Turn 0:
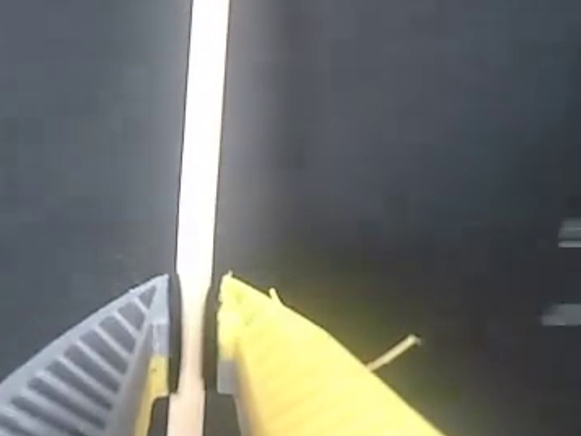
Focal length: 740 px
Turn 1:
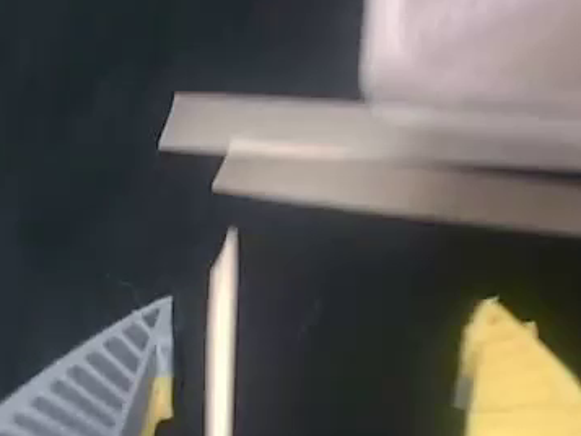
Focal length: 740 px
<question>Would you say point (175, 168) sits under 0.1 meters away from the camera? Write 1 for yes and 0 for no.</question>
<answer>0</answer>
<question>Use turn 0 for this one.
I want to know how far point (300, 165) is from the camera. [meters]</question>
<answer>0.161 meters</answer>
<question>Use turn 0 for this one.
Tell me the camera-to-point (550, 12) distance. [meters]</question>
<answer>0.154 meters</answer>
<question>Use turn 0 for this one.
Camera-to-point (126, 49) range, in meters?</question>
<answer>0.164 meters</answer>
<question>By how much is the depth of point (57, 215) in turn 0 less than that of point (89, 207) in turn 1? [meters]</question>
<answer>0.065 meters</answer>
